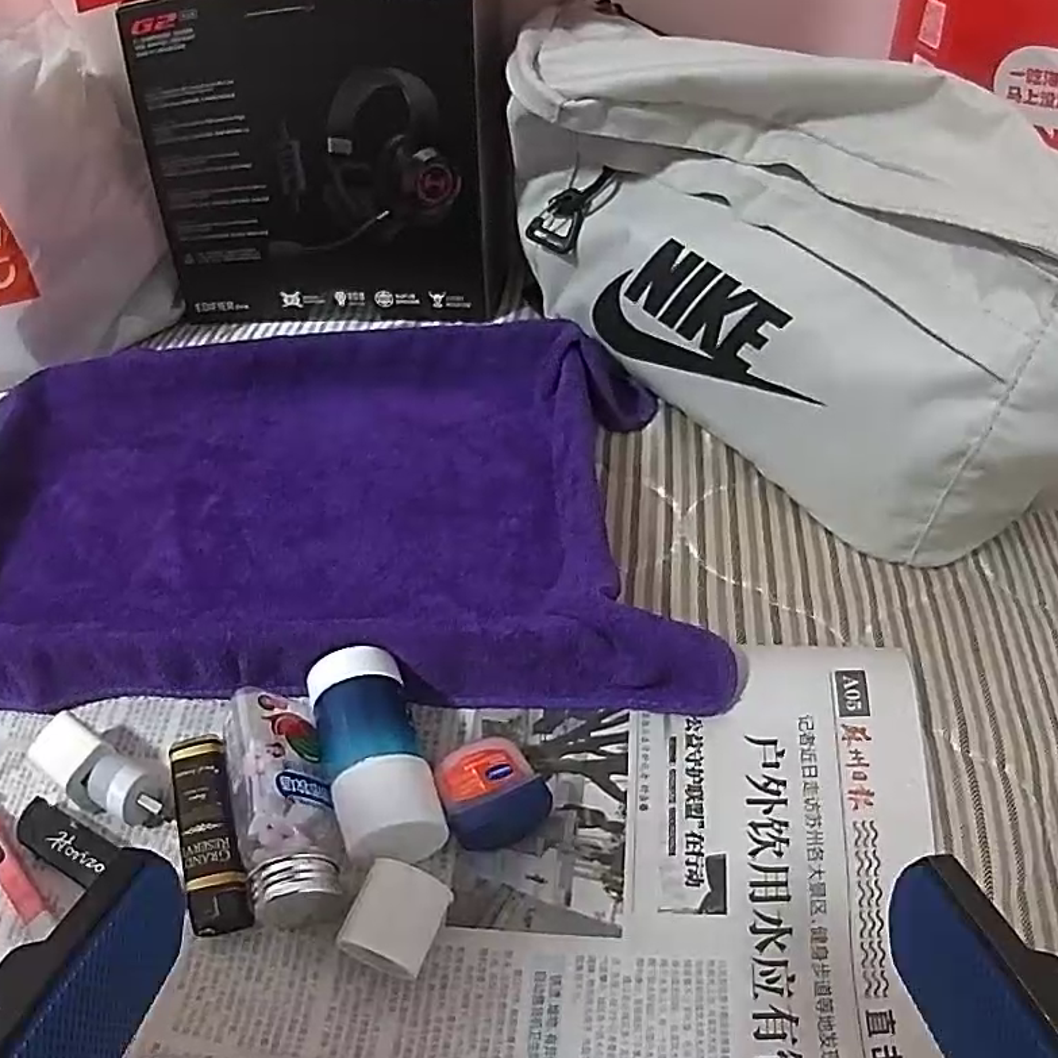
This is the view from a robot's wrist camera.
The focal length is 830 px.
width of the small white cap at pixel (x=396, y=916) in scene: 2.6 cm.
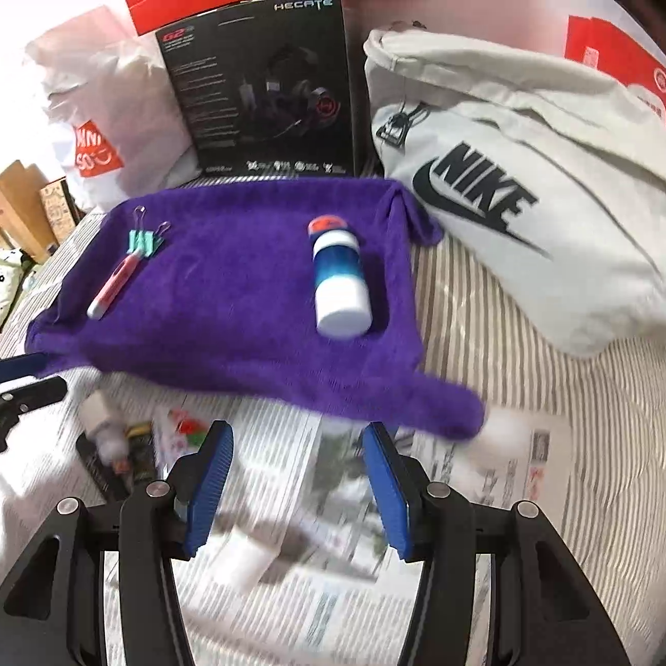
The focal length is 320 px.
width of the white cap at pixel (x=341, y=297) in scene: 3.4 cm.
